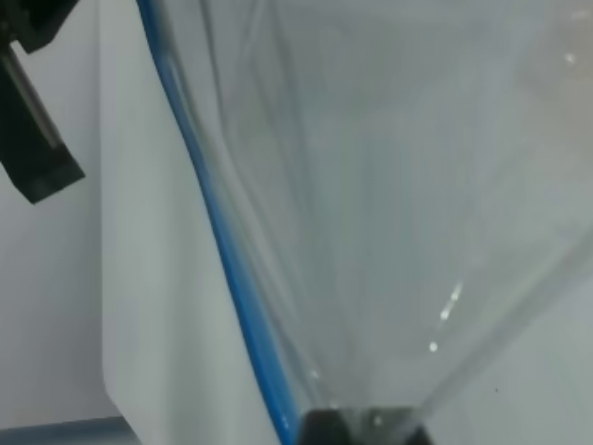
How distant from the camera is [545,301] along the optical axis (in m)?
0.30

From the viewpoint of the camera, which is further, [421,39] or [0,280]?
[0,280]

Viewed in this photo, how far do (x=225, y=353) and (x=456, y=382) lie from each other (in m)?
0.22

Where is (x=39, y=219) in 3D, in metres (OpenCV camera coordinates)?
(-0.197, -0.002, 0.784)

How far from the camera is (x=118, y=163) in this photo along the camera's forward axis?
0.72m

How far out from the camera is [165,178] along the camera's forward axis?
62.3 cm

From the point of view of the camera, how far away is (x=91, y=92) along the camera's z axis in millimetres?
784

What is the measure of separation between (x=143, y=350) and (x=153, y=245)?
0.08m

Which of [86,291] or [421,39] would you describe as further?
[86,291]

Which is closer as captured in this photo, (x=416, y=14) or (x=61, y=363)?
(x=416, y=14)

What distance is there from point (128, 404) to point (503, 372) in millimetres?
449

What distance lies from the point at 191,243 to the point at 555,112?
0.32 m

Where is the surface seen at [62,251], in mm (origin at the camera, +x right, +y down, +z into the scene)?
(-182, 23, 795)

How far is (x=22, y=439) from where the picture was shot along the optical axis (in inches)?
34.37

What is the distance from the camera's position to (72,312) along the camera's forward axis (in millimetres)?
807

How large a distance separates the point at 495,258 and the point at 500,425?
2.08 inches

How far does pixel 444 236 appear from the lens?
1.116ft

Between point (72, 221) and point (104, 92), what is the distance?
0.365ft

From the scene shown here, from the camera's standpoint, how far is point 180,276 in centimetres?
60.3

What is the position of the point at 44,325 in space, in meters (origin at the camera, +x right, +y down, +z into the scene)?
(-0.197, 0.081, 0.800)

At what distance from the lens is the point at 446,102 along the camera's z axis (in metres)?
0.34
